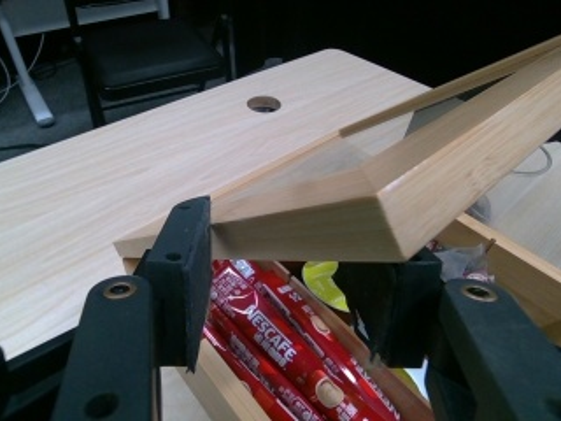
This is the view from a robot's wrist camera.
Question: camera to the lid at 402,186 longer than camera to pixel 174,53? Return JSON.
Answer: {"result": false}

